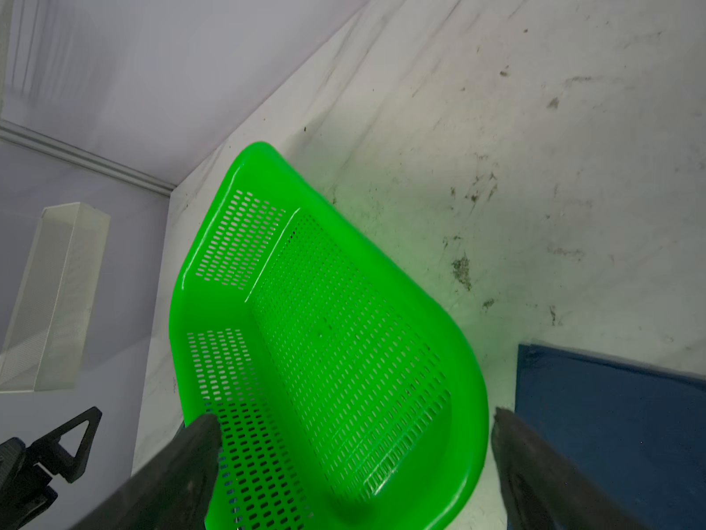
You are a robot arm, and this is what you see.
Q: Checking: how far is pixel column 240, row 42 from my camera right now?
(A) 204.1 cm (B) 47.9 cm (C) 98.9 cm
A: B
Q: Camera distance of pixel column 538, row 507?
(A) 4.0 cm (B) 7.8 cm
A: B
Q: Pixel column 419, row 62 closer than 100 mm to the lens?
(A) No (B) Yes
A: A
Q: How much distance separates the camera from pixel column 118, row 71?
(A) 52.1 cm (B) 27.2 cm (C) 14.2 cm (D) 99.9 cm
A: A
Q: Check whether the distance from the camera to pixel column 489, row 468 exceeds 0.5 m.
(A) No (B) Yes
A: A
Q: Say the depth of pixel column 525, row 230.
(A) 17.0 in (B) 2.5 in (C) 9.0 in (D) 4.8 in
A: C
